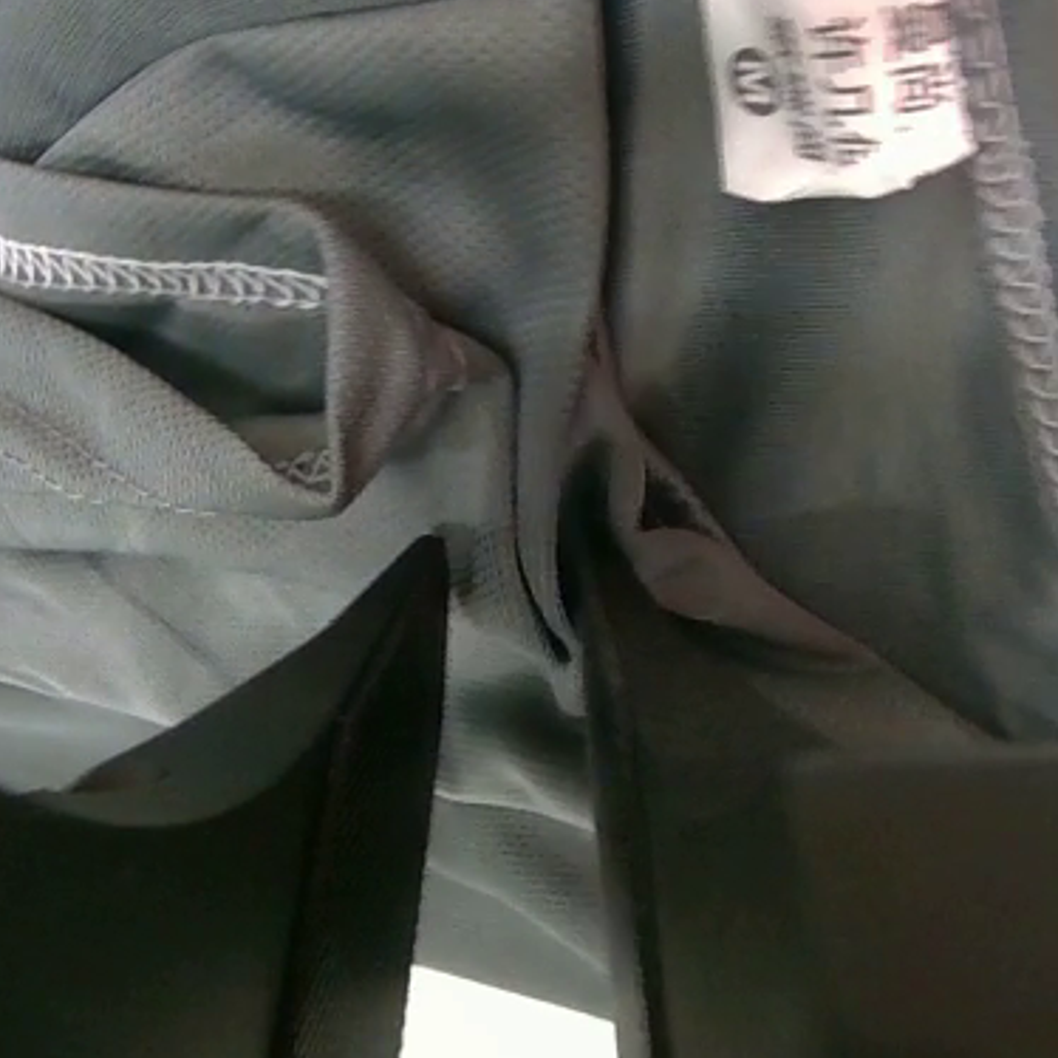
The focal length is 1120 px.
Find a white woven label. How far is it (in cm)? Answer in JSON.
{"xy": [833, 69], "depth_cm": 10.1}
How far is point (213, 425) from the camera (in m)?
0.132
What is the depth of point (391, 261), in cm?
12.4
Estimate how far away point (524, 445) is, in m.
0.127
